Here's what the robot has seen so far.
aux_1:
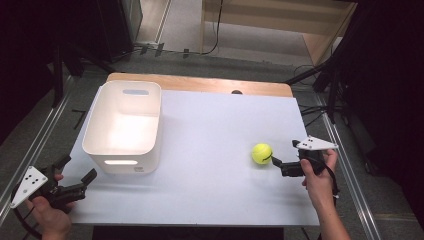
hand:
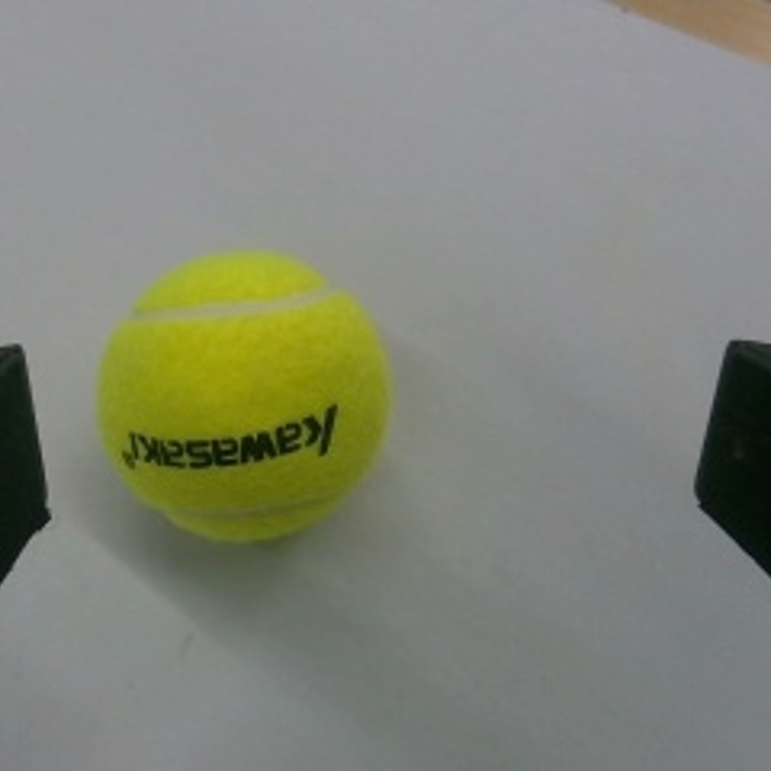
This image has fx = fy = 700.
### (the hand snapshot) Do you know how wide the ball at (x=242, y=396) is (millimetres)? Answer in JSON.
{"answer_mm": 59}

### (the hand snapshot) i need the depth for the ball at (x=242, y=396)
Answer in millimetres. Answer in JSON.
{"answer_mm": 132}

